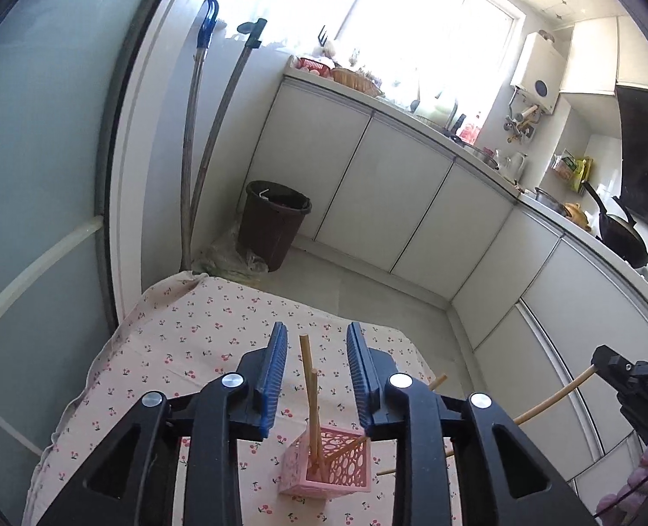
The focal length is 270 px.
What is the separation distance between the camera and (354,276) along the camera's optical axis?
132.5 centimetres

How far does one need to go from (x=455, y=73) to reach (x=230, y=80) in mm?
1637

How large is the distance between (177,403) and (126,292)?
1.234 ft

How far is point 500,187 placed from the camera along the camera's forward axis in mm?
1031

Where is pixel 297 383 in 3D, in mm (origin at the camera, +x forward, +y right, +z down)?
(391, -41, 189)

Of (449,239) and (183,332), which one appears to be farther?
(449,239)

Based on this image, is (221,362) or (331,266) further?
(331,266)

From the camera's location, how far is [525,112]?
116.5cm

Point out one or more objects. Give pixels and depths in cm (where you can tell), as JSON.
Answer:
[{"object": "cherry-print cloth", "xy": [179, 328], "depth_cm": 39.0}, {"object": "pink lattice holder", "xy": [326, 465]}]

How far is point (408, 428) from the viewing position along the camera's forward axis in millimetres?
59

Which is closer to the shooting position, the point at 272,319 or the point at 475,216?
the point at 272,319

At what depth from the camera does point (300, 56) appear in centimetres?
96.0

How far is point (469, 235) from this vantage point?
1.165 metres

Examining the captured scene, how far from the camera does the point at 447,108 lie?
1.235 metres

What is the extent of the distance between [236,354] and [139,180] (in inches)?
11.75

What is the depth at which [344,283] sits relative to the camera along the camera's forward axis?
1.246 metres

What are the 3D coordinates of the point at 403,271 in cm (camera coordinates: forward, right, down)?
(130.2, 40.0, 4.1)

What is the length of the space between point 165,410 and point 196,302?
0.433 metres
